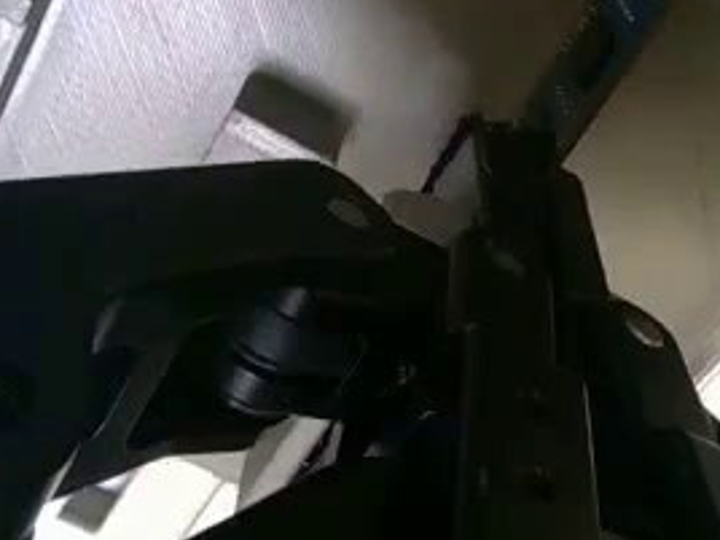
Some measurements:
(1) Of pixel x=358, y=294 and pixel x=710, y=382, which lies nearer to the camera?
(a) pixel x=710, y=382 (b) pixel x=358, y=294
Solution: (b)
(2) How far is pixel x=197, y=81 from where the picture was taken?
(a) 16 centimetres (b) 8 centimetres
Solution: (a)
(3) Looking at this photo, what's the depth of pixel x=396, y=372?
(a) 11 centimetres (b) 8 centimetres
Solution: (a)
(4) Pixel x=554, y=229 or pixel x=337, y=353: which one is nearer the camera?
(a) pixel x=554, y=229 (b) pixel x=337, y=353
Solution: (b)
(5) What's the z-distance of pixel x=286, y=412 from the camera?
(a) 11 centimetres (b) 22 centimetres (c) 94 centimetres (d) 46 centimetres
Solution: (a)
(6) What distance separates pixel x=554, y=229 from pixel x=396, y=372?
(a) 6 centimetres (b) 3 centimetres (c) 27 centimetres (d) 13 centimetres
Solution: (b)
